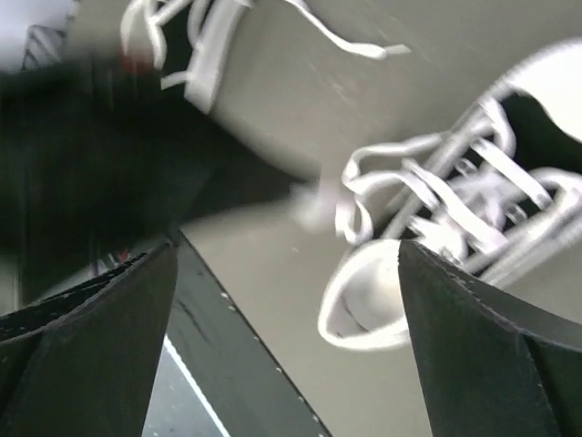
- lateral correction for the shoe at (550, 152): Right.
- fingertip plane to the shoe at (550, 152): 9.2 cm.
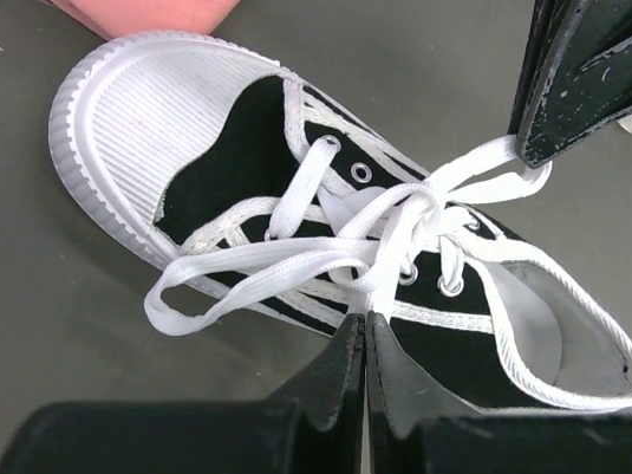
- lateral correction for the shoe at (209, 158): Left.
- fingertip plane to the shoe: 4.9 cm.
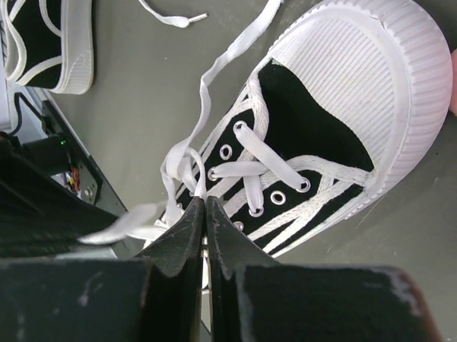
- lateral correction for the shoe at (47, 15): Left.
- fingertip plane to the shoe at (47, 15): 21.7 cm.
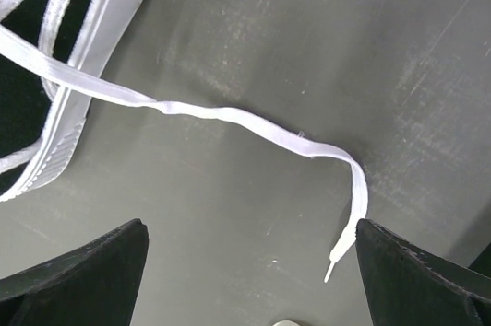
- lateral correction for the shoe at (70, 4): Left.
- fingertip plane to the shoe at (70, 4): 6.2 cm.
